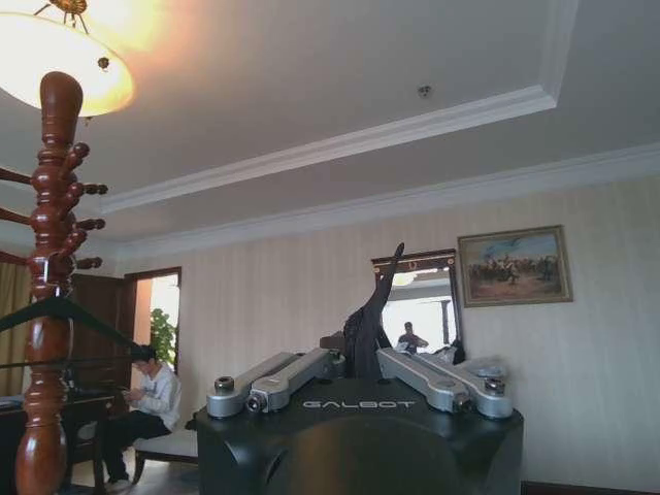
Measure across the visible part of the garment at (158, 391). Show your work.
Actual span ~ 41.9 cm
Edges: (141, 380), (179, 404)
Span in the image = sqrt((179 - 141)**2 + (404 - 380)**2) = 45 px
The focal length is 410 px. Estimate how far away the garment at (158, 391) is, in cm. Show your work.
Distance from the camera = focal length * actual span / span in the image = 410 * 41.9 / 45 = 381.8 cm
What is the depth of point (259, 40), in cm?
200.1
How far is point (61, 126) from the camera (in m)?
0.927
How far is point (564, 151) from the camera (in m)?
3.094
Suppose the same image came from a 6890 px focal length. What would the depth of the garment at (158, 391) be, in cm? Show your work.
Distance from the camera = focal length * actual span / span in the image = 6890 * 41.9 / 45 = 6415.4 cm
